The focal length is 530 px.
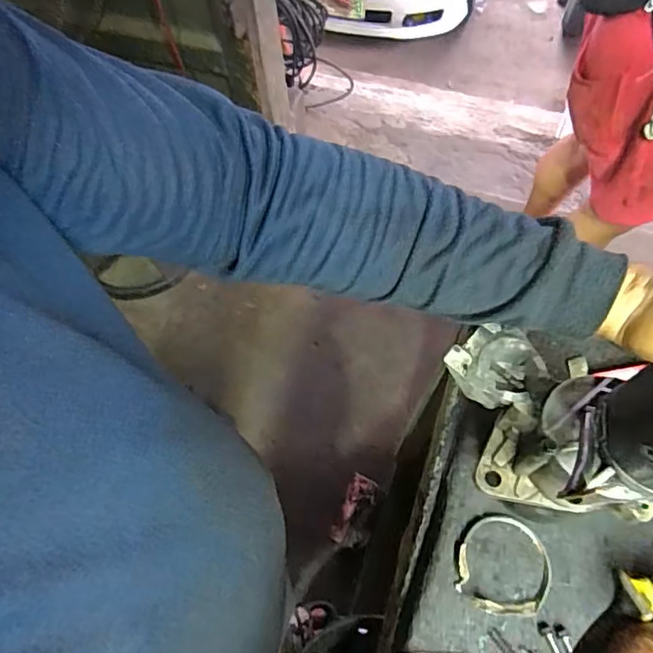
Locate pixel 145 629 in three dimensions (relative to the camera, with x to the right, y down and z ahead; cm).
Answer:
(-8.7, 14.5, 25.8)

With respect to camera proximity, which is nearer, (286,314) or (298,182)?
(298,182)

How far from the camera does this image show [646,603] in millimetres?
254

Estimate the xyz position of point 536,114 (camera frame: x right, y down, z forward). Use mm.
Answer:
(983, -994, 2433)

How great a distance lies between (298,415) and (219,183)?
1068mm

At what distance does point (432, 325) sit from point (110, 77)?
1.164m

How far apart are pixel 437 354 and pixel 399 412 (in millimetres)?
177

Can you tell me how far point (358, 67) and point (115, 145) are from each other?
271.2 centimetres

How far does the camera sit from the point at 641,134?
850 millimetres

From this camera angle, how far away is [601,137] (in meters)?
0.921

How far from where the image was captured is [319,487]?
1.241 metres

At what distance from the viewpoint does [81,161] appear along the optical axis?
244mm

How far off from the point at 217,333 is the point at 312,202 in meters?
1.139

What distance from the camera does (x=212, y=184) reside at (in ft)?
0.982

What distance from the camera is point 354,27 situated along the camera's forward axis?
255.6 cm

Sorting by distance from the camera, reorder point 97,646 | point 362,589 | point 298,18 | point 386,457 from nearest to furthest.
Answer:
point 97,646
point 362,589
point 386,457
point 298,18

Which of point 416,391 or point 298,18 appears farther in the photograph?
point 298,18

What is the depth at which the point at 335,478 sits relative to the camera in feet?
4.075

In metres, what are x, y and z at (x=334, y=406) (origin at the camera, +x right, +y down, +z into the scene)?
(0.019, 0.200, 1.327)

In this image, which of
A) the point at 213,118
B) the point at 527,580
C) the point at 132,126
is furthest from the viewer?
the point at 527,580

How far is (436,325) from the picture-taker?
1.345m

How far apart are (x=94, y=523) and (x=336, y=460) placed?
1048 millimetres

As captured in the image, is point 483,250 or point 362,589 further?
point 362,589
